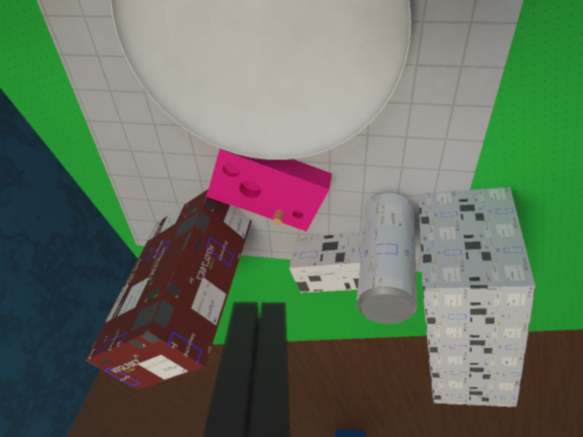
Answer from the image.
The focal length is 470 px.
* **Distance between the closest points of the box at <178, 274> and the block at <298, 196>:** 0.7 centimeters
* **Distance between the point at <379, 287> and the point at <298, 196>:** 13.5 centimeters
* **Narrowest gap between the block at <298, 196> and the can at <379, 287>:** 4.8 centimeters
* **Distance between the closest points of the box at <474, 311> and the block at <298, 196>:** 9.3 centimeters
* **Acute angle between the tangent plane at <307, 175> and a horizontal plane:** 90 degrees
